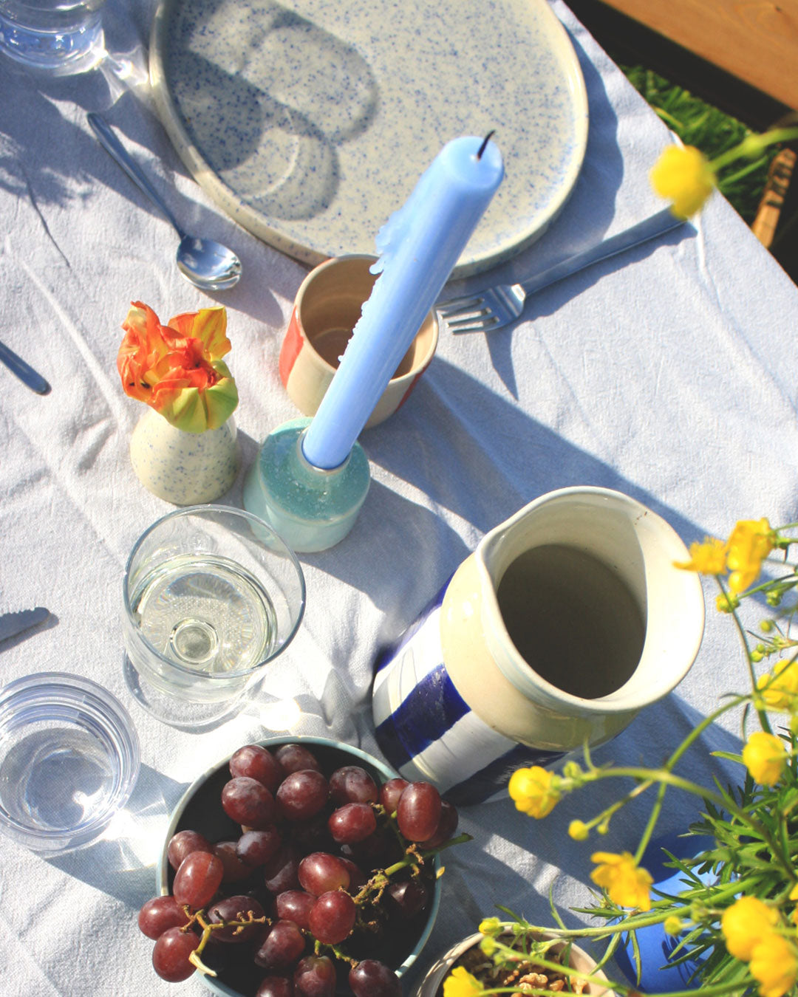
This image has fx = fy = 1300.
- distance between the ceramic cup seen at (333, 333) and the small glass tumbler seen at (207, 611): 6.5 inches
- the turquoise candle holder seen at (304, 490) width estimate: 2.4 inches
